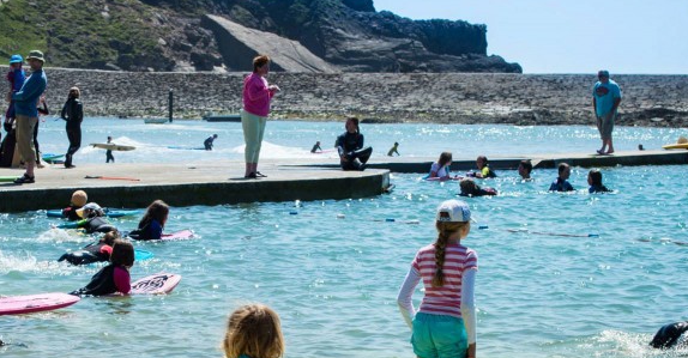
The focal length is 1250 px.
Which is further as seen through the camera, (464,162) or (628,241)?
(464,162)

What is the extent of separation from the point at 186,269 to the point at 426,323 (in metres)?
7.02

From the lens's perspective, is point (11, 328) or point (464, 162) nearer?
point (11, 328)

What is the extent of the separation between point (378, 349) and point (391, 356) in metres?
0.30

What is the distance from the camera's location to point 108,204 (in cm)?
1957

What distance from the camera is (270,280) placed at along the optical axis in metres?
14.2

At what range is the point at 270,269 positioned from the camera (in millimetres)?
14975

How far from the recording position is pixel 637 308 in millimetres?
13140

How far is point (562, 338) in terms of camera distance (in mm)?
11509

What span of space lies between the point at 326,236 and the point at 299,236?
0.44 m

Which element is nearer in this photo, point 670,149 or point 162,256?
point 162,256

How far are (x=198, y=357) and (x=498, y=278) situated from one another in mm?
5746

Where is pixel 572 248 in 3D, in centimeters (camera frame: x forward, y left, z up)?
(1796, -320, -98)

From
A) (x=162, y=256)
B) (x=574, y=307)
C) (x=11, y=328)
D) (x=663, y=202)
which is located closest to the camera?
(x=11, y=328)

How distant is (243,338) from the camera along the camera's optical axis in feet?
18.2

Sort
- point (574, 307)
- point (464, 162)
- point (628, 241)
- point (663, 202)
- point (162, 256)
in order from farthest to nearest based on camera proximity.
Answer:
point (464, 162) > point (663, 202) > point (628, 241) > point (162, 256) > point (574, 307)

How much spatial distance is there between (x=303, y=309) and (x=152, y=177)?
10.1 meters

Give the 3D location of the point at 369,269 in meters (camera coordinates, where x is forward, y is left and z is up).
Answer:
(15.36, -0.31, -1.11)

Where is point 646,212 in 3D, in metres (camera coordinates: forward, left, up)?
(23.01, -5.41, -0.61)

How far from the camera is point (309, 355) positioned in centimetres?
1048

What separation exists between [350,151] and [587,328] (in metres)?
14.4

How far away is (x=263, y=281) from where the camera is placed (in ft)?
46.5

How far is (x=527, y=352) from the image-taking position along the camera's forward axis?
10.9 m
